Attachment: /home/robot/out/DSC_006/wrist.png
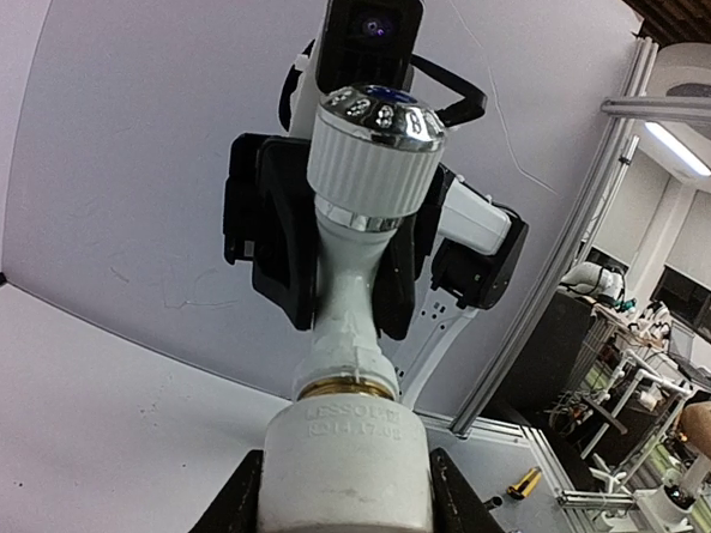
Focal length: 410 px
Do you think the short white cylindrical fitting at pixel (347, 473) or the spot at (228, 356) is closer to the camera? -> The short white cylindrical fitting at pixel (347, 473)
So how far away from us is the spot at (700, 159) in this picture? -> Approximately 309.3 centimeters
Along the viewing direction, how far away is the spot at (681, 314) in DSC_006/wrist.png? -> Approximately 403.4 centimeters
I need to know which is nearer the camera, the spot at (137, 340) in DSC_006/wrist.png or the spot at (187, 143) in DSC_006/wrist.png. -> The spot at (187, 143) in DSC_006/wrist.png
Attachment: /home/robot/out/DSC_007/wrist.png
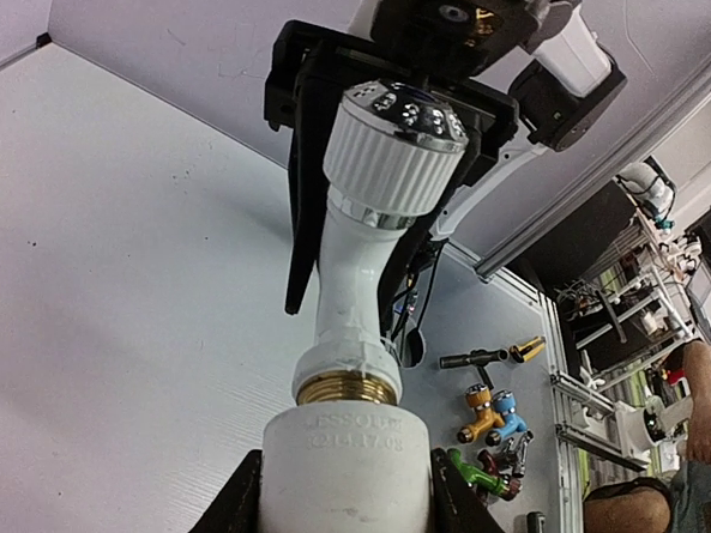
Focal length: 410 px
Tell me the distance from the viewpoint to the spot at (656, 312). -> Approximately 216.3 centimeters
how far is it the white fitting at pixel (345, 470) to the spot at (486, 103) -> Approximately 13.8 centimeters
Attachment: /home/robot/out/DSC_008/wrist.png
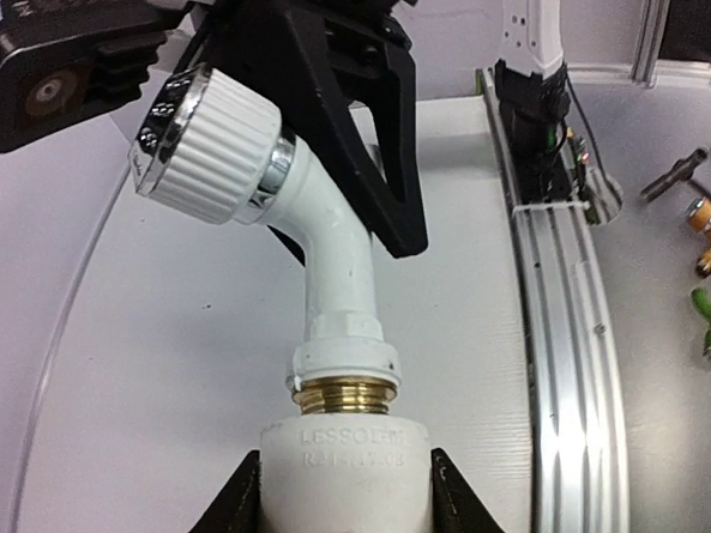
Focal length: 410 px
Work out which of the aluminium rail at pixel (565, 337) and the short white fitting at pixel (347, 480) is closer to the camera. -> The short white fitting
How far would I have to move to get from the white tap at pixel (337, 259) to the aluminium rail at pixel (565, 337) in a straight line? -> Approximately 37.4 centimeters
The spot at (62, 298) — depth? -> Approximately 61.9 centimeters
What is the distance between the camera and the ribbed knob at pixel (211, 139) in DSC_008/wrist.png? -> Approximately 8.4 centimeters
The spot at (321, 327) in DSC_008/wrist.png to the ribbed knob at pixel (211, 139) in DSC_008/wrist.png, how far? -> Approximately 4.9 centimeters
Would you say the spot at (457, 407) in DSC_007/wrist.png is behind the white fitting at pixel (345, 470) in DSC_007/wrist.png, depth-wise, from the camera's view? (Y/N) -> Y
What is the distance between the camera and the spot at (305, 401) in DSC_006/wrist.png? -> Approximately 8.7 centimeters
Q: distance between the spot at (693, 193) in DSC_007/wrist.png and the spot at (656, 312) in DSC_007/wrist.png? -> Approximately 314.8 centimeters
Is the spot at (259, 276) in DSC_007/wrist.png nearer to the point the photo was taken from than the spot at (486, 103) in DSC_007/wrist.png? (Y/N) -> N
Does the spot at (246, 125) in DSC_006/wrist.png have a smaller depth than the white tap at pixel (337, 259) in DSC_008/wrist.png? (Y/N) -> N
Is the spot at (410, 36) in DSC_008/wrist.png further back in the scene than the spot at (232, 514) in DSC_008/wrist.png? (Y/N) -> Y
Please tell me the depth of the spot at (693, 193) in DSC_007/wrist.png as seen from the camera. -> Approximately 390.0 centimeters
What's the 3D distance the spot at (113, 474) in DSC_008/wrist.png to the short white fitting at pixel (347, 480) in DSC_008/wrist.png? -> Approximately 53.4 centimeters
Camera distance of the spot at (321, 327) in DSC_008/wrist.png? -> Approximately 9.1 centimeters
